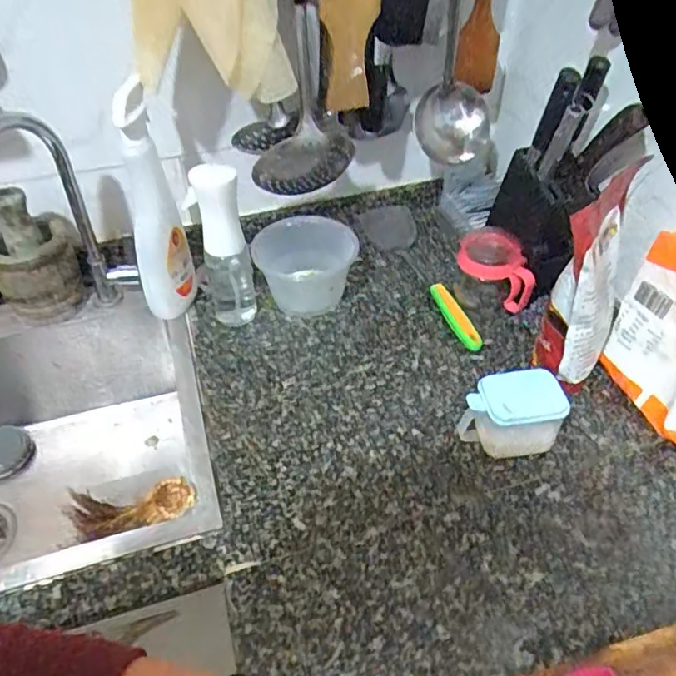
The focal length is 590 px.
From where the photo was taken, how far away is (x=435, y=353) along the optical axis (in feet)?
2.475

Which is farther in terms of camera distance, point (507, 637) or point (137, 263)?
point (137, 263)

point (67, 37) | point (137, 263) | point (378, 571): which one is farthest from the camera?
point (137, 263)

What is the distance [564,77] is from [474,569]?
489 millimetres

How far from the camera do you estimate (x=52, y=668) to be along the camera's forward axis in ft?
0.926

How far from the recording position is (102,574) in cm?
57.0

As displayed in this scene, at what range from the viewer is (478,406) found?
1.978ft

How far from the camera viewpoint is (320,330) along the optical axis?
804mm

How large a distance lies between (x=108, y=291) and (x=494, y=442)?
57.4 centimetres

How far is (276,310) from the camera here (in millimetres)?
820

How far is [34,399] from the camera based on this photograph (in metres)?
0.924

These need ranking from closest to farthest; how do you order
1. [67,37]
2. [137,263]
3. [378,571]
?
1. [378,571]
2. [67,37]
3. [137,263]

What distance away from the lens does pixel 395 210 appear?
0.949 meters

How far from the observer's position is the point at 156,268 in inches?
32.24

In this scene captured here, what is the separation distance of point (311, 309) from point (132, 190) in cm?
31.5

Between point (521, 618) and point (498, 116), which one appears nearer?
point (521, 618)

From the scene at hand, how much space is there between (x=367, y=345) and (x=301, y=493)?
0.747ft

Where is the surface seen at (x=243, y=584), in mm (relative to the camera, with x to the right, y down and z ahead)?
(-91, 237, 561)

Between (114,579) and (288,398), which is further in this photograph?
(288,398)

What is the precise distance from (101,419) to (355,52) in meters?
0.681

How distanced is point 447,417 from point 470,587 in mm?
194

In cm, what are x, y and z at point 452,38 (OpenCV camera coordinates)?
(13.6, -35.6, 69.6)

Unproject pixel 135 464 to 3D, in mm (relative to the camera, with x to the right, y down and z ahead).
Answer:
(-312, 194, 902)
